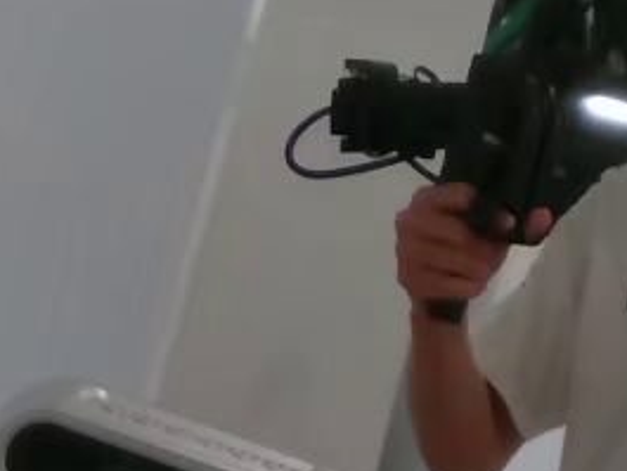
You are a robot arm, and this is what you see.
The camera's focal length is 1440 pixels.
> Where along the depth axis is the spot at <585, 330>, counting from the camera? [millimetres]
Close to 1147 millimetres.
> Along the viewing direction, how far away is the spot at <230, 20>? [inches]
Close to 32.7 inches.
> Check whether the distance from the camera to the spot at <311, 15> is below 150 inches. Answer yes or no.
Yes
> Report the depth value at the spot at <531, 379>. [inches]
The depth is 46.7 inches.
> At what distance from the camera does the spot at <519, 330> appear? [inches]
Close to 47.1 inches.
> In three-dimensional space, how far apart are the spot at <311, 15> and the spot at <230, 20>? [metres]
Estimated: 1.120 metres.
